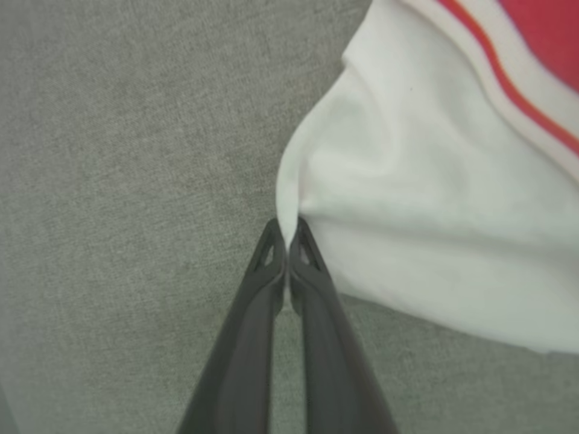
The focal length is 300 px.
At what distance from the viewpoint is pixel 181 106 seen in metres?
0.119

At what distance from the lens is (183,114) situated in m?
0.119

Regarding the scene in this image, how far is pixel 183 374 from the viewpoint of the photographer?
127 millimetres

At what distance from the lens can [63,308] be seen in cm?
14.2

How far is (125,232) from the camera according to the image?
0.423 ft

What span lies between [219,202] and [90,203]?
0.068 metres

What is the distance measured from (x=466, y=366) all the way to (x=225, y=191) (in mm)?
114

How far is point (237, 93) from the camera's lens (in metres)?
0.113

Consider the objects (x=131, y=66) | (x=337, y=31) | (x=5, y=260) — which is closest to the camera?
(x=337, y=31)

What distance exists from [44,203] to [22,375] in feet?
0.334

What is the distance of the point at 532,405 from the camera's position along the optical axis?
0.106 m

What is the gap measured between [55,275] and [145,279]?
5.7 centimetres

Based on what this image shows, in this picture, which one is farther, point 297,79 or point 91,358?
point 91,358

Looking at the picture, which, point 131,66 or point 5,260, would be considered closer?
point 131,66

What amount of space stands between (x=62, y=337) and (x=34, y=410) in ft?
0.185

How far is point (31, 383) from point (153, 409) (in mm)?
85

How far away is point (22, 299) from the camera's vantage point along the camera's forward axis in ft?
0.493

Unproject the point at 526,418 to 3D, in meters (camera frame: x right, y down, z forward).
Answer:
(0.085, 0.072, 0.106)

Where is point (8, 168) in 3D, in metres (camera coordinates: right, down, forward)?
(-0.155, -0.027, 0.149)

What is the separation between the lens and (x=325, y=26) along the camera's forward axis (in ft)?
0.341

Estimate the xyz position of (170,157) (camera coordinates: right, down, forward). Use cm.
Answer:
(-5.1, -2.5, 12.1)

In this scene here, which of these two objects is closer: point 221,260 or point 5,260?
point 221,260

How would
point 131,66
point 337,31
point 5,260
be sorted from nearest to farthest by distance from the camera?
point 337,31, point 131,66, point 5,260
